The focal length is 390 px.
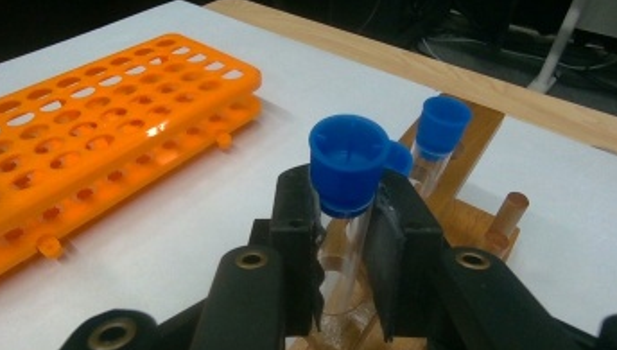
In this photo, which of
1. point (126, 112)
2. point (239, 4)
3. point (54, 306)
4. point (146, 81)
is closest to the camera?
point (54, 306)

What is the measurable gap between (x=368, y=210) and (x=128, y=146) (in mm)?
205

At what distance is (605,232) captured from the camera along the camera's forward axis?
254mm

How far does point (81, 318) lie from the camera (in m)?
0.208

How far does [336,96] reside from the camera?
0.371 metres

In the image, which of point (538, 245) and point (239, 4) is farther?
point (239, 4)

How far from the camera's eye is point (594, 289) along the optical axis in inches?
8.79

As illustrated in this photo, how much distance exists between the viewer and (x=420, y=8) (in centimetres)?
173.6

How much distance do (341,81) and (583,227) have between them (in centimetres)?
23.7

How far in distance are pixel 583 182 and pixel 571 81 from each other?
5.390ft

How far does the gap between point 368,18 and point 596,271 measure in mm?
1428

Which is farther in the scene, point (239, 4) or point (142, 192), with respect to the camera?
point (239, 4)

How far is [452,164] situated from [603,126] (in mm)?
295

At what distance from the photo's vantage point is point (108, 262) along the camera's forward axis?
235mm

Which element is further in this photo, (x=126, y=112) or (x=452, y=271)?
(x=126, y=112)

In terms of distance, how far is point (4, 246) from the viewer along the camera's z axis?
215 millimetres

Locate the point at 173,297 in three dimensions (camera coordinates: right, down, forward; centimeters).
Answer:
(-7.7, 6.9, 21.9)

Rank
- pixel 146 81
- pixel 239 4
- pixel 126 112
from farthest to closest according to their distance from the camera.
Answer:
pixel 239 4
pixel 146 81
pixel 126 112

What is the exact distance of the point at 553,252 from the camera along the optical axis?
9.54 inches

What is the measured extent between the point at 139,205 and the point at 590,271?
0.291m

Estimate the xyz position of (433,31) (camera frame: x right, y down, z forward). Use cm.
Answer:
(60.9, -70.3, 192.3)

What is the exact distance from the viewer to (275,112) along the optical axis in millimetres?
352

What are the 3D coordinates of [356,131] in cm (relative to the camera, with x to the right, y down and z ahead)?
(0.8, -0.8, 6.9)
